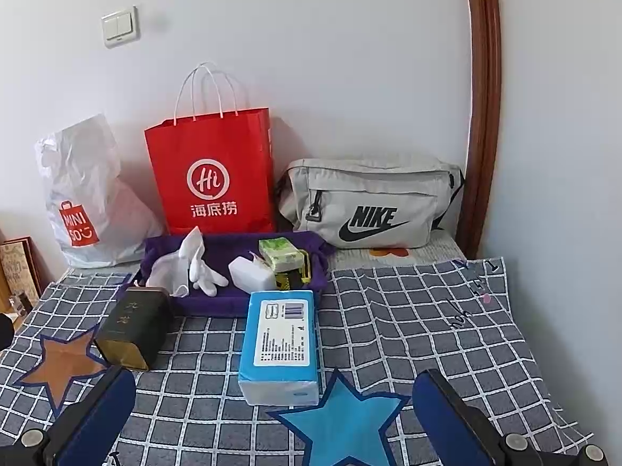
Tell me how wide the blue tissue pack is. I need it in centimeters.
Answer:
8.7 cm
Judging from the image, how far is the blue star located at (343, 430) from the blue tissue pack located at (278, 370) in centimeters?
Answer:
10.4 cm
